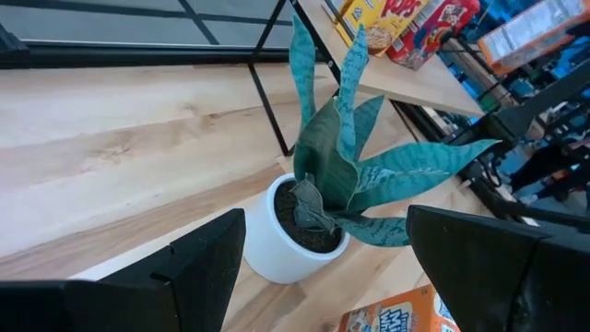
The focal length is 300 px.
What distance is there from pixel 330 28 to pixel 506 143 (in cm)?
46.0

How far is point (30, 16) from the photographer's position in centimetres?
136.3

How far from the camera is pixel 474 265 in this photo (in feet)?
0.229

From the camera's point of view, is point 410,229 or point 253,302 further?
point 253,302

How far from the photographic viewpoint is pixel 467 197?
0.630 m

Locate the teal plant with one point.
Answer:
[340, 166]

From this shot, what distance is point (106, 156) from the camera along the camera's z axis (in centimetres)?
29.0

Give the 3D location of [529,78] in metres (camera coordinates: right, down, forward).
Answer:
(1.320, -0.507, 1.682)

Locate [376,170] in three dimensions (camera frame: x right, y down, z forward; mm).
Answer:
(61, 2, 232)

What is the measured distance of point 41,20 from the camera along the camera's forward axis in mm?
1377

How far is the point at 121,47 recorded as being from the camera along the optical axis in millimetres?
358

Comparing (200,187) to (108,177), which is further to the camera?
(200,187)

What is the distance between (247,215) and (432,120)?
59.8cm

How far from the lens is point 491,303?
0.065 metres

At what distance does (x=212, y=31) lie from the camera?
199.5 cm

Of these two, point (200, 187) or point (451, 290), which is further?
point (200, 187)

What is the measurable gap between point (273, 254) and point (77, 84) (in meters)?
0.276

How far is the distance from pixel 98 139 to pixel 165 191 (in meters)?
0.083
